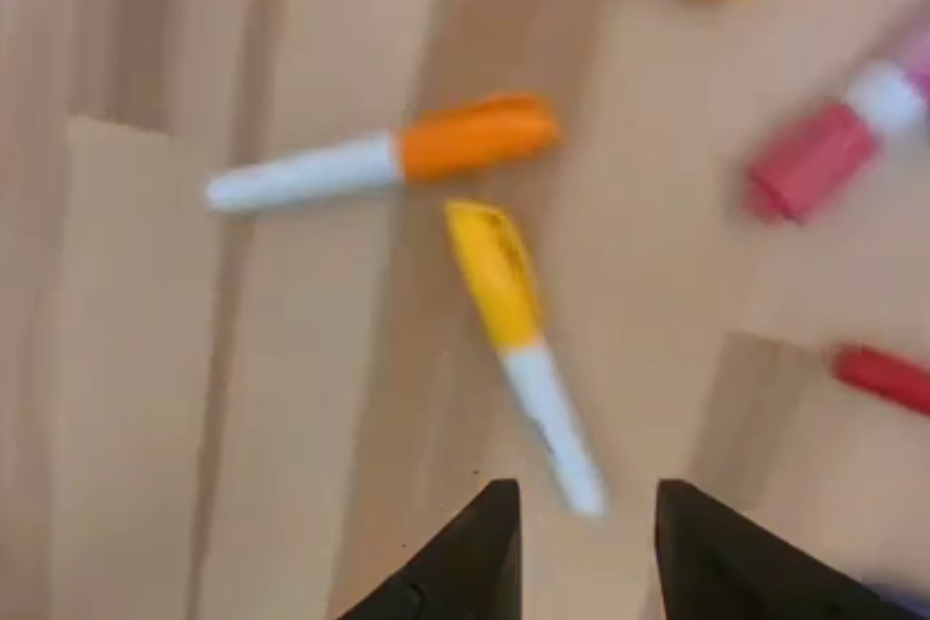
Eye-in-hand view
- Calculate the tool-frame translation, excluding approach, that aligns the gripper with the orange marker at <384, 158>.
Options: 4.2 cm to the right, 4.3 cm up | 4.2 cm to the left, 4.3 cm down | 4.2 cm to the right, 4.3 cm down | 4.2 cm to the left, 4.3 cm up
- 4.2 cm to the left, 4.3 cm up
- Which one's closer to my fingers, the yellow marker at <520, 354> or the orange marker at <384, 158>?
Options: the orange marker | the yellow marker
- the yellow marker
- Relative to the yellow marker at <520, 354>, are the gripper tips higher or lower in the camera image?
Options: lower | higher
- lower
